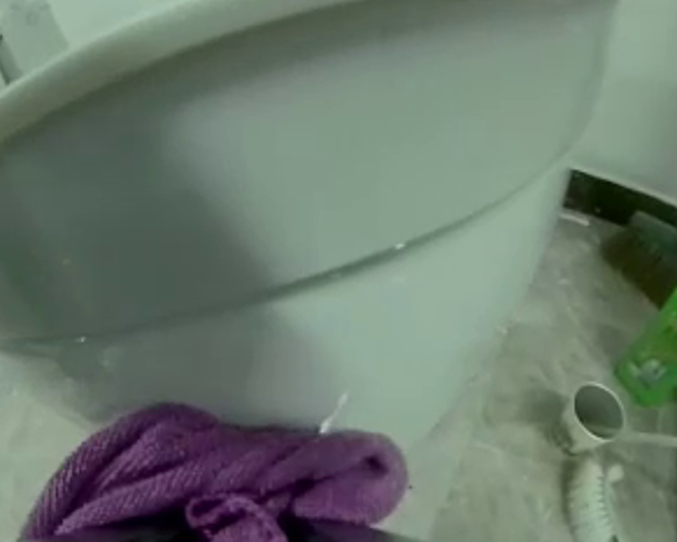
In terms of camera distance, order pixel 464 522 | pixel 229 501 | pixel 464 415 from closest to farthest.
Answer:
pixel 229 501
pixel 464 522
pixel 464 415

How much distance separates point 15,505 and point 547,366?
3.096ft

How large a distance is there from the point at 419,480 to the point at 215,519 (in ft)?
1.368

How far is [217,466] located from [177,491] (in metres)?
0.013

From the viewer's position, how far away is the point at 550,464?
1.387 ft

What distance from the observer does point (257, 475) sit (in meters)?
0.087

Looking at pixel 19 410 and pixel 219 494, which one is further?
pixel 19 410

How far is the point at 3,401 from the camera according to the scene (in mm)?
502

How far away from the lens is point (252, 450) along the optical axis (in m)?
0.091

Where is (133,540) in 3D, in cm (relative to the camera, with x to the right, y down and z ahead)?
(-4.4, 6.1, 5.6)

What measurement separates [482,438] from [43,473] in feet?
2.340

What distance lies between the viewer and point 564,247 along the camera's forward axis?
0.732 metres

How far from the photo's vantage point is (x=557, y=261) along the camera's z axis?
0.707m

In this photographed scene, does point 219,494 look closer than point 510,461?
Yes

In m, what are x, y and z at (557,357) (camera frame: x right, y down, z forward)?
(0.369, 0.127, 0.566)

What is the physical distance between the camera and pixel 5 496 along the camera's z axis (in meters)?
0.361

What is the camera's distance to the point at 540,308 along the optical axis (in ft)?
2.082

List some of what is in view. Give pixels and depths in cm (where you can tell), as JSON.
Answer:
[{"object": "toilet", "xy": [254, 187]}, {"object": "purple cloth", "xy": [212, 485], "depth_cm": 8.2}]
